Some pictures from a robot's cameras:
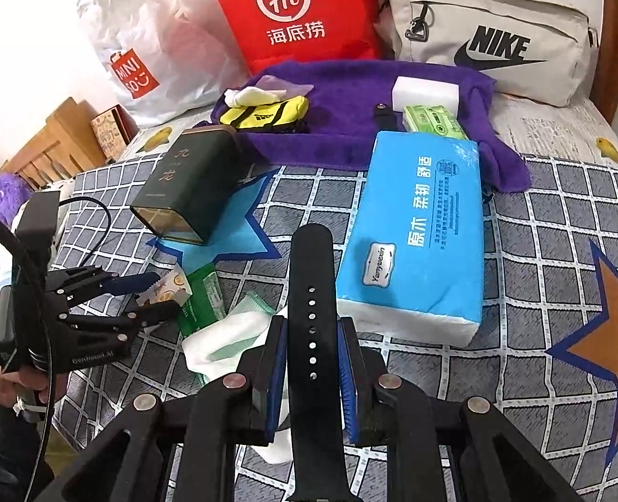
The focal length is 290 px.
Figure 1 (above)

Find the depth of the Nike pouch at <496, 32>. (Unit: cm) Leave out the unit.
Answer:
24.7
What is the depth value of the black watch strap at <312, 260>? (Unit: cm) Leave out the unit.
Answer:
13.4
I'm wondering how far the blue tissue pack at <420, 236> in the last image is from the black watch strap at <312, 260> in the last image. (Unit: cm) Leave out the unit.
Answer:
7.1
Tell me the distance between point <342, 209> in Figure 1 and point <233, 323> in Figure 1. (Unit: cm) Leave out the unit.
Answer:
14.2
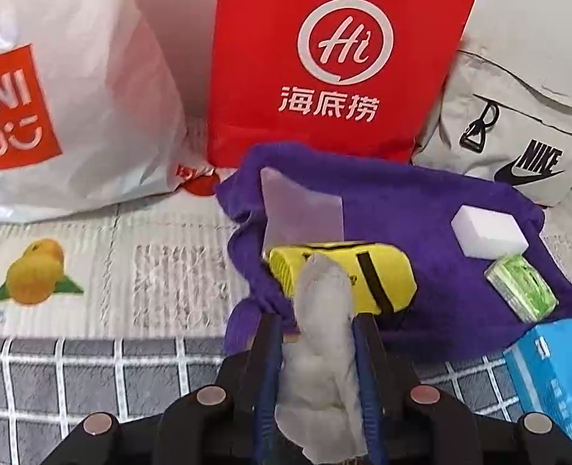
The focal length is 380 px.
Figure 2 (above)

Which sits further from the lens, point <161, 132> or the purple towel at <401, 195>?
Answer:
purple towel at <401, 195>
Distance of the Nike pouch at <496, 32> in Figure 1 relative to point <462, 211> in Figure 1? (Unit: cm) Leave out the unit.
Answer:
32.1
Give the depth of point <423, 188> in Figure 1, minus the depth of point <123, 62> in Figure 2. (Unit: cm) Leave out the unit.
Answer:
-3.5
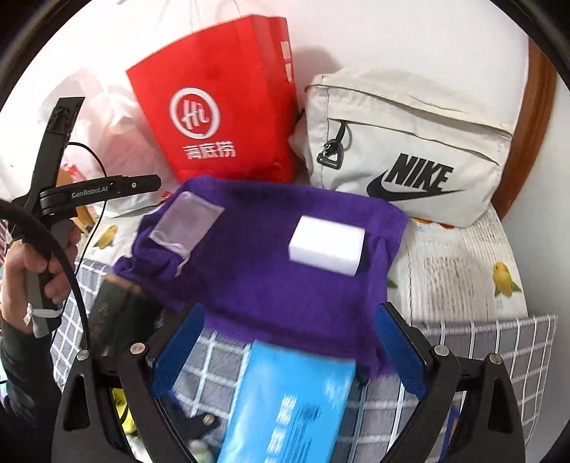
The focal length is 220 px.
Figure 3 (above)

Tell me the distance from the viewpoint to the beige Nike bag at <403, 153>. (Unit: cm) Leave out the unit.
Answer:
22.6
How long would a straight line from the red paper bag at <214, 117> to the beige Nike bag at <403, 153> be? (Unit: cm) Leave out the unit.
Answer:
24.8
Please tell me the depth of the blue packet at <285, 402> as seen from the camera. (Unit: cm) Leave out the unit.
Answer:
13.1
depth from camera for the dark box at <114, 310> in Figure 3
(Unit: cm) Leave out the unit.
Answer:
18.7
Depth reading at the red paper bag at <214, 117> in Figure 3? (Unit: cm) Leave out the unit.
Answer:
24.8
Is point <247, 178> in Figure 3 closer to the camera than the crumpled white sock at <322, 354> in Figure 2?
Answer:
No
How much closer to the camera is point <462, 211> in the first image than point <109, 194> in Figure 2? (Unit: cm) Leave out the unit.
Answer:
12.5
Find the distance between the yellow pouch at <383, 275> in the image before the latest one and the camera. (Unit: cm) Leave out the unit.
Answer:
28.8
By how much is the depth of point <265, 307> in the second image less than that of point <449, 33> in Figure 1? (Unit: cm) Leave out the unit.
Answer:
4.0
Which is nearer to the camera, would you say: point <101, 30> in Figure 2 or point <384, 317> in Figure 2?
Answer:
point <101, 30> in Figure 2
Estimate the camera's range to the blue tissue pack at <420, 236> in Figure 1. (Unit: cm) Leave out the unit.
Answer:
16.3
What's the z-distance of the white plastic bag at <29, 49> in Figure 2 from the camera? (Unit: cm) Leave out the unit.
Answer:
16.4
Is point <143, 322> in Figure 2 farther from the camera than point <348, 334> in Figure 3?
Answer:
Yes
